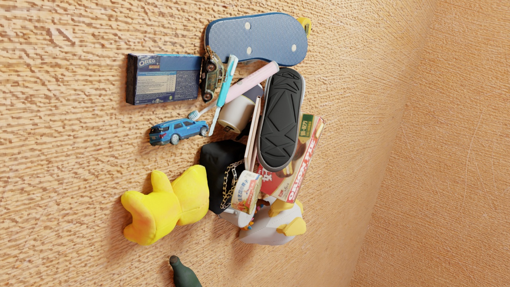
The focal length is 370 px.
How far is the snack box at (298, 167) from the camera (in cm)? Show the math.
Opposite edges: (304, 113), (271, 196)
Physical size ≈ 23.7 cm
Apparent size = √((304 − 271)² + (196 − 113)²) = 89 px
Distance = focal length × physical size ÷ apparent size = 370 × 23.7 ÷ 89 = 98.5 cm
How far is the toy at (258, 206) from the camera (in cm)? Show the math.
Opposite edges: (265, 200), (246, 230)
Physical size ≈ 9.8 cm
Apparent size = √((265 − 246)² + (230 − 200)²) = 36 px
Distance = focal length × physical size ÷ apparent size = 370 × 9.8 ÷ 36 = 100.7 cm
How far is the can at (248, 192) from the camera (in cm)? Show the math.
Opposite edges: (253, 172), (241, 211)
Physical size ≈ 8.5 cm
Apparent size = √((253 − 241)² + (211 − 172)²) = 41 px
Distance = focal length × physical size ÷ apparent size = 370 × 8.5 ÷ 41 = 76.7 cm
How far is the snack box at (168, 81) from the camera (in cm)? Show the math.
Opposite edges: (126, 79), (199, 79)
Physical size ≈ 12.6 cm
Apparent size = 199 − 126 = 73 px
Distance = focal length × physical size ÷ apparent size = 370 × 12.6 ÷ 73 = 63.9 cm
